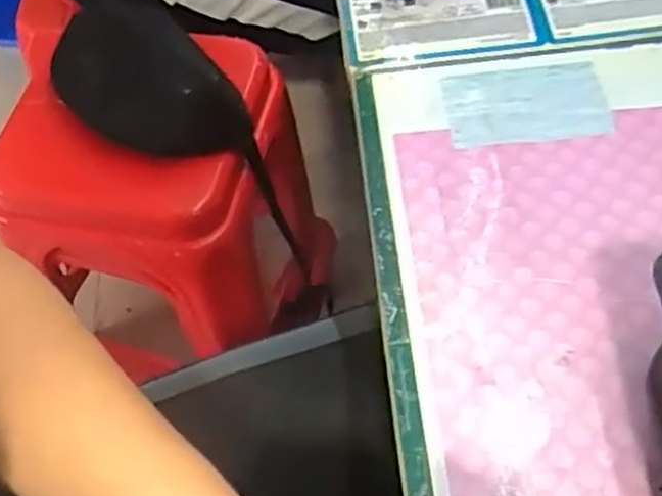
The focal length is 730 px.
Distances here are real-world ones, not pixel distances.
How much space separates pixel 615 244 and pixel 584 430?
0.134 m

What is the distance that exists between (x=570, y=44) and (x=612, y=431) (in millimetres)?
315

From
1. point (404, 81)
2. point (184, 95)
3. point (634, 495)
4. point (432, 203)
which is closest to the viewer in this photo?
point (634, 495)

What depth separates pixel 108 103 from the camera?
788 millimetres

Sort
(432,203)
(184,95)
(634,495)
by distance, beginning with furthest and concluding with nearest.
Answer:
(184,95), (432,203), (634,495)

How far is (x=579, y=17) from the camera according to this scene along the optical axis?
61.3 centimetres

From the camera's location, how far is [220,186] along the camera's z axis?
31.00 inches

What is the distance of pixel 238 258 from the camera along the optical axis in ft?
2.646

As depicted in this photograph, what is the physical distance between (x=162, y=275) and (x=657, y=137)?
20.16 inches

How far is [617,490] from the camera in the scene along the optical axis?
0.392m

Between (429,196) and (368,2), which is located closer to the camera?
(429,196)

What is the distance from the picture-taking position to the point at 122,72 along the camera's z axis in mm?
785

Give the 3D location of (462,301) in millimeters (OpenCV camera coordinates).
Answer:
(80, 34, 458)

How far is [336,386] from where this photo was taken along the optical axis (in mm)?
507

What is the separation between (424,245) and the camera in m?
0.482

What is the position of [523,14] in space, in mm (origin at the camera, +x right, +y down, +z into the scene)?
(150, -184, 606)

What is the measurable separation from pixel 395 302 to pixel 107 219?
1.412ft

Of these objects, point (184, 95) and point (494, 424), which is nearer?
point (494, 424)

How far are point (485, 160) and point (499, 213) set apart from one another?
4.7 centimetres

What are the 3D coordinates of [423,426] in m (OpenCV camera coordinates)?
(0.052, 0.101, 0.413)

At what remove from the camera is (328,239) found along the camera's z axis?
1.246 m

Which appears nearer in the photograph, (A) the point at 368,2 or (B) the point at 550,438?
(B) the point at 550,438

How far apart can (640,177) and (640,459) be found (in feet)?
0.659
